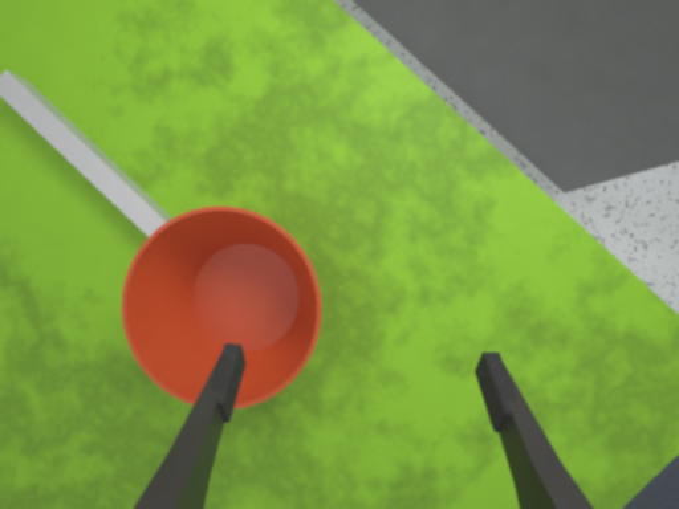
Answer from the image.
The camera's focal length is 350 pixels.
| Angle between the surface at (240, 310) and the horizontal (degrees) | 0 deg |
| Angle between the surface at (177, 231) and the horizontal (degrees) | 72 deg |
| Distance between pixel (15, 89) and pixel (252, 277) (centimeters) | 20.8 cm |
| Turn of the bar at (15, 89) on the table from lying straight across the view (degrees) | 43 deg |
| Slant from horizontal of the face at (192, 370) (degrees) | 68 deg |
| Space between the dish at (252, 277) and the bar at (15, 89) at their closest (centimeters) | 1.6 cm |
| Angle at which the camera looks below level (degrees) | 87 deg |
